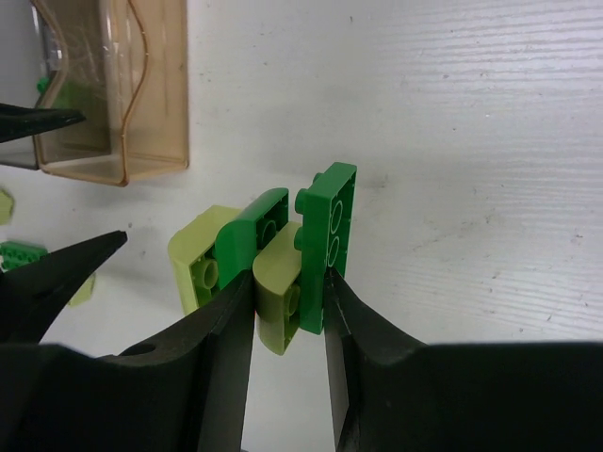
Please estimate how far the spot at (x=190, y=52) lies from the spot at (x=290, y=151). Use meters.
0.100m
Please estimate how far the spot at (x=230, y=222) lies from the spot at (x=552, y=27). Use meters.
0.180m
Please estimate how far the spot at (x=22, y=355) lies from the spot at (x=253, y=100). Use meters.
0.235m
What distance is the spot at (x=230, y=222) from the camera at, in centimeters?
13.6cm
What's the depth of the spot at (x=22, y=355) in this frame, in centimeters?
3.4cm
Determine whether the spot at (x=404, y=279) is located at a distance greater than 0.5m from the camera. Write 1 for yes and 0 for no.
0
